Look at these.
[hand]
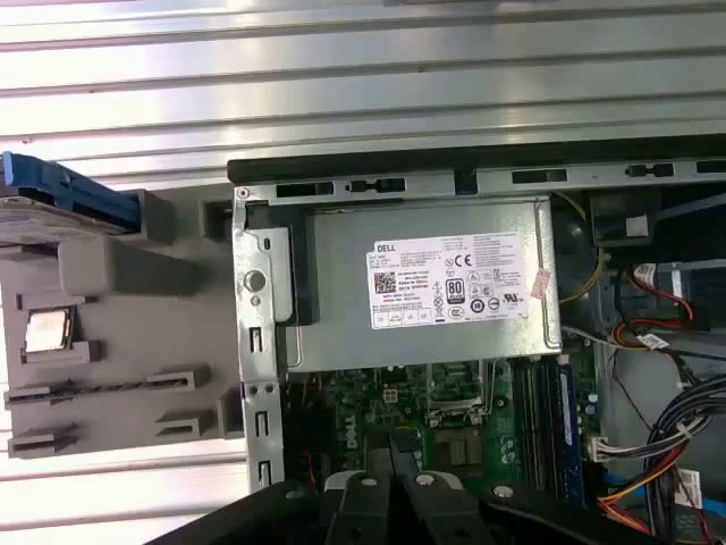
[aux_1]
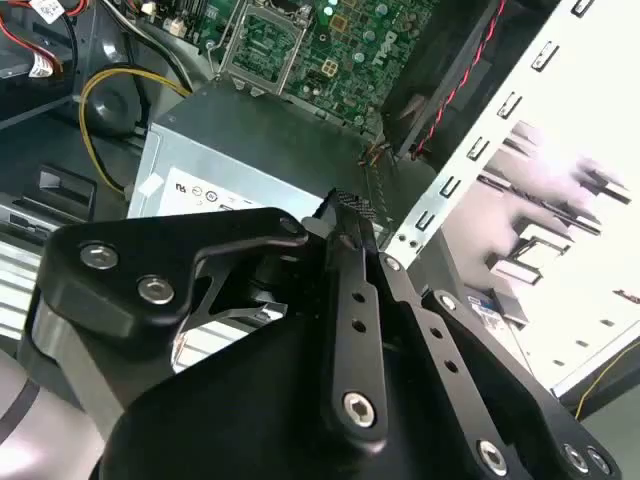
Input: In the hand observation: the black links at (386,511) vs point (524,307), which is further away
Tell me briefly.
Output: I think point (524,307).
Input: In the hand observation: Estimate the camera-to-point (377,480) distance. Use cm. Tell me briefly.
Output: Estimated at 11.6 cm.
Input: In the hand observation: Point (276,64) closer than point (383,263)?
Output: No
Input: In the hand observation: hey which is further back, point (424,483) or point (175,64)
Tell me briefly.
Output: It would be point (175,64).
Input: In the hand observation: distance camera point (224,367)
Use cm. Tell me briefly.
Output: Estimated at 36.5 cm.
